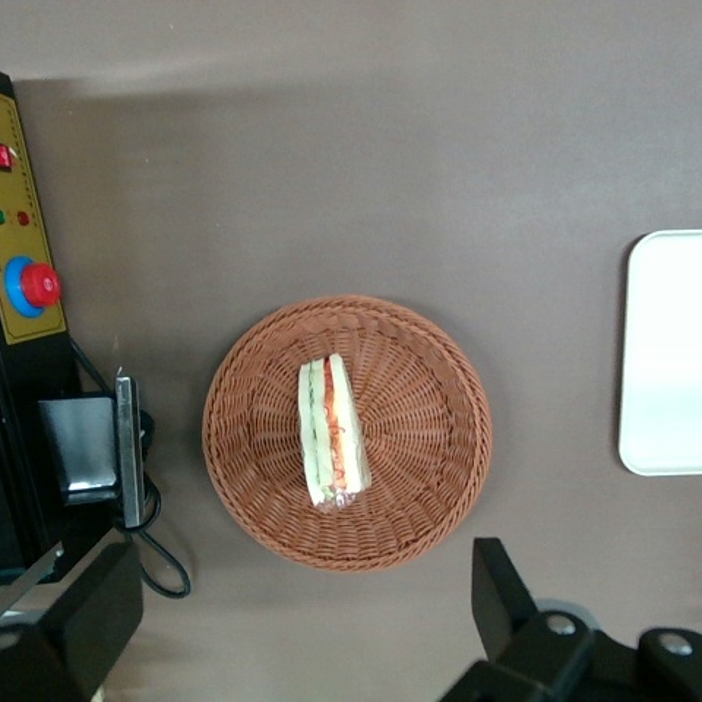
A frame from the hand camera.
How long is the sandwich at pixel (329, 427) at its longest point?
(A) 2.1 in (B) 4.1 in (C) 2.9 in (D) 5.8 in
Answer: D
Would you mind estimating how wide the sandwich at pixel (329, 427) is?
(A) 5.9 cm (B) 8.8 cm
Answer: A
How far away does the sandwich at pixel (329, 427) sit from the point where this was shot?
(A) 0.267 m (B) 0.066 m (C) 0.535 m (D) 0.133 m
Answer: C
